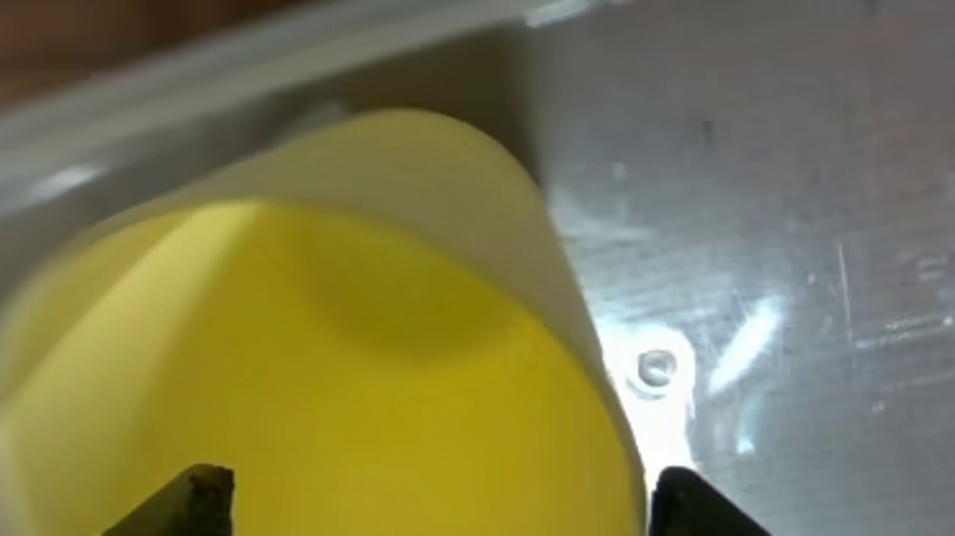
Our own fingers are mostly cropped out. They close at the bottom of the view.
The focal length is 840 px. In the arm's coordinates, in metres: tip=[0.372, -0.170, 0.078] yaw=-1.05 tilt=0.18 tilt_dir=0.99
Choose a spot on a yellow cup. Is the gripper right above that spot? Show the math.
Yellow cup: pixel (312, 328)
Going straight down, the gripper lands at: (451, 279)
Error right in the image ~ -0.026 m
Error up in the image ~ -0.009 m
Image right, in the arm's axes = (cos(yaw), sin(yaw)) = (cos(-1.05), sin(-1.05)) = (0.498, -0.867)
Image up, in the arm's axes = (-sin(yaw), cos(yaw)) = (0.867, 0.498)
Move = error right * image right + error up * image up = -0.026 * (0.498, -0.867) + (-0.009) * (0.867, 0.498) = (-0.021, 0.018) m
New position = tip + move = (0.372, -0.170) + (-0.021, 0.018) = (0.351, -0.152) m
Distance to move = sqrt((-0.021)**2 + 0.018**2) = 0.028 m
Lined up (within 0.02 m)? 0.028 >= 0.02, so no
